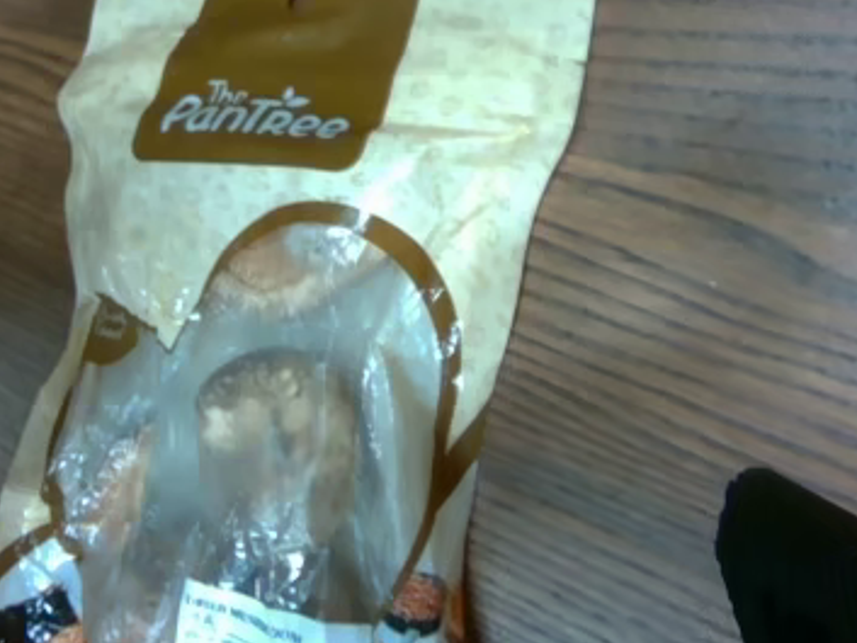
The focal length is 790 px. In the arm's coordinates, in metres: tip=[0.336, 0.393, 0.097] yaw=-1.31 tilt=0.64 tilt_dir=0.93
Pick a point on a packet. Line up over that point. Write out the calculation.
Packet: pixel (319, 110)
Where the gripper would land: (530, 388)
Error right in the image ≈ -0.048 m
Error up in the image ≈ 0.068 m
Image right, in the arm's axes = (cos(yaw), sin(yaw)) = (cos(-1.31), sin(-1.31)) = (0.258, -0.966)
Image up, in the arm's axes = (-sin(yaw), cos(yaw)) = (0.966, 0.258)
Move = error right * image right + error up * image up = -0.048 * (0.258, -0.966) + 0.068 * (0.966, 0.258) = (0.053, 0.064) m
New position = tip + move = (0.336, 0.393) + (0.053, 0.064) = (0.389, 0.457) m
Distance to move = sqrt(0.053^2 + 0.064^2) = 0.083 m
Lined up before moving (within 0.02 m)? 0.083 >= 0.02, so no
